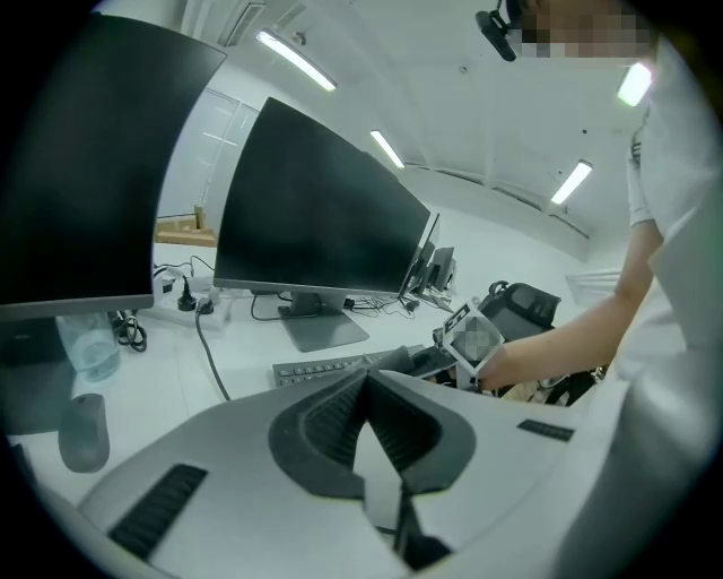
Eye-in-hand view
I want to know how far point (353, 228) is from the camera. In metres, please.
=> 0.373m
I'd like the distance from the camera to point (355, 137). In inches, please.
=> 111.5in
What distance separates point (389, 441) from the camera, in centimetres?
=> 7.8cm
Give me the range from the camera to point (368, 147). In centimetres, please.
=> 319.2cm
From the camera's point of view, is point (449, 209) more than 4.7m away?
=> no
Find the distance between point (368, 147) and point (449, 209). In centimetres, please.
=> 235.8cm
